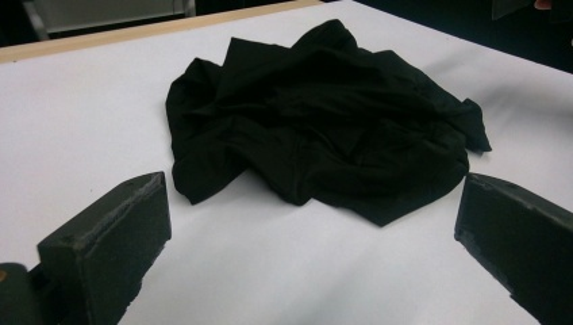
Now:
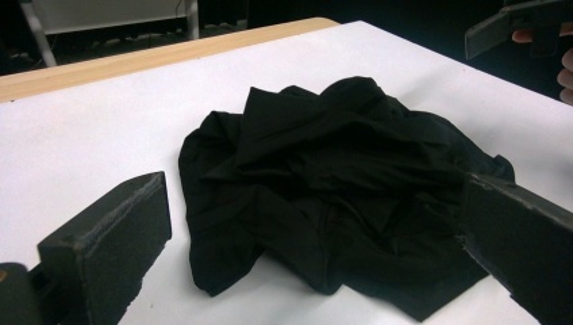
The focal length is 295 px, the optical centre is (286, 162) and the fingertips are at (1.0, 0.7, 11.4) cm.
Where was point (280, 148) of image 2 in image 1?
[255, 81]
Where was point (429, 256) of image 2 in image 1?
[389, 167]
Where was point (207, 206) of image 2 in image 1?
[191, 136]
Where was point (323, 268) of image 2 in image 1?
[293, 182]
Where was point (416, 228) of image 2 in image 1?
[379, 146]
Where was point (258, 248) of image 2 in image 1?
[237, 166]
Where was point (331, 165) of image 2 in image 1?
[301, 94]
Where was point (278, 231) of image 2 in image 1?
[251, 143]
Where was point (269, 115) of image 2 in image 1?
[246, 57]
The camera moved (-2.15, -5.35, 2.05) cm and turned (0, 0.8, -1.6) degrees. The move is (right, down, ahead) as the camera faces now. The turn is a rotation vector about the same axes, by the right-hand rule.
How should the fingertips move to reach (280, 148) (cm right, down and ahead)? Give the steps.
Same point in image 1: (255, 81)
Lens distortion: small
With the camera's turn undone = (255, 81) rotated by (0, -0.8, 1.6) degrees = (253, 80)
Parallax in y = 80 - 148 = -68 px
Pixels from centre = 80 - 162 = -82 px
Depth = (focal length * move down - pixels from centre * move ahead) / parallax = (295 * (-5.35) - (-82) * 2.05) / (-68) = (-1578.25 - (-168.1)) / (-68) = -1410.15 / (-68) = 20.7 cm
Right of the camera = (x - centre x) * depth / focal length = (280 - 286) * 20.7 / 295 = -0.4 cm
Down from the camera = (y - centre y) * depth / focal length = (148 - 162) * 20.7 / 295 = -1.0 cm
Offset = (right, down, depth) - fingertips = (-0.4, -1.0, 20.7) - (1.0, 0.7, 11.4) = (-1.4, -1.7, 9.3) cm
Between the fingers? no
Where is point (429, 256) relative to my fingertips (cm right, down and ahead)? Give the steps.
Same point in image 1: (389, 167)
Lens distortion: small
With the camera's turn undone = (389, 167) rotated by (0, -0.8, 1.6) degrees = (384, 170)
Parallax in y = 170 - 256 = -86 px
Pixels from centre = 170 - 162 = 8 px
Depth = (focal length * move down - pixels from centre * move ahead) / parallax = (295 * (-5.35) - 8 * 2.05) / (-86) = (-1578.25 - 16.4) / (-86) = -1594.65 / (-86) = 18.5 cm
Right of the camera = (x - centre x) * depth / focal length = (429 - 286) * 18.5 / 295 = 9.0 cm
Down from the camera = (y - centre y) * depth / focal length = (256 - 162) * 18.5 / 295 = 5.9 cm
Offset = (right, down, depth) - fingertips = (9.0, 5.9, 18.5) - (1.0, 0.7, 11.4) = (8.0, 5.2, 7.1) cm
Between the fingers? no
